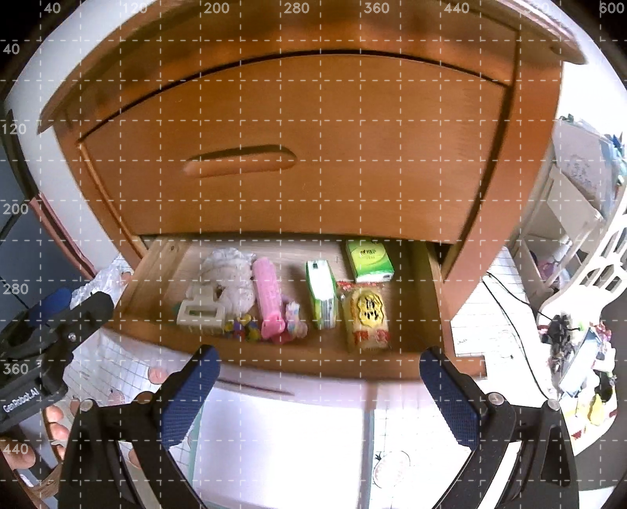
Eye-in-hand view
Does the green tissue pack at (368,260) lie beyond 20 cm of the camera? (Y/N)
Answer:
Y
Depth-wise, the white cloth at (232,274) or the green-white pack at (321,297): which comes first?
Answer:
the green-white pack
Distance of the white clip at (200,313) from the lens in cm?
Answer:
23.6 cm
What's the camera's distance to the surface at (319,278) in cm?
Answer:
22.3 cm
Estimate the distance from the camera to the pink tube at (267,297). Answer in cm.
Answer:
24.9 cm
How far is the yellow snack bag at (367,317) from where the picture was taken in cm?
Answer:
23.3 cm
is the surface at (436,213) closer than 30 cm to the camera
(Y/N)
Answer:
Y
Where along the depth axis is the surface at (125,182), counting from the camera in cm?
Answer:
17.3 cm
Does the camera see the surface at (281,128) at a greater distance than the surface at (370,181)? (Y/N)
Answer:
N
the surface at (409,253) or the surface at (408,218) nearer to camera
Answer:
the surface at (408,218)
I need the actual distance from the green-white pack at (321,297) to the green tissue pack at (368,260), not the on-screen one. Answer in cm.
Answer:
10.3 cm
